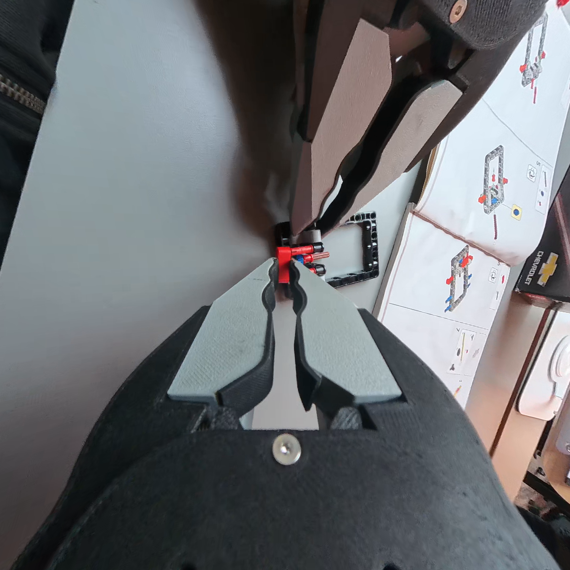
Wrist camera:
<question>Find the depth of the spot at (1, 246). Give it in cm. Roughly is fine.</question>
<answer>12cm</answer>
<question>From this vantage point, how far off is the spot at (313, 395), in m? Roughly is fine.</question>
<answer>0.07m</answer>
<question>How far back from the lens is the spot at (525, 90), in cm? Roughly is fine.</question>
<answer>25cm</answer>
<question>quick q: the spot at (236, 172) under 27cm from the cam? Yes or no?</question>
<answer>yes</answer>
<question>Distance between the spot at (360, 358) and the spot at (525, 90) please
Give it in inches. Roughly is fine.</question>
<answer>14in</answer>
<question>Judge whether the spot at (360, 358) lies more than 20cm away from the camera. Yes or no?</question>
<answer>no</answer>
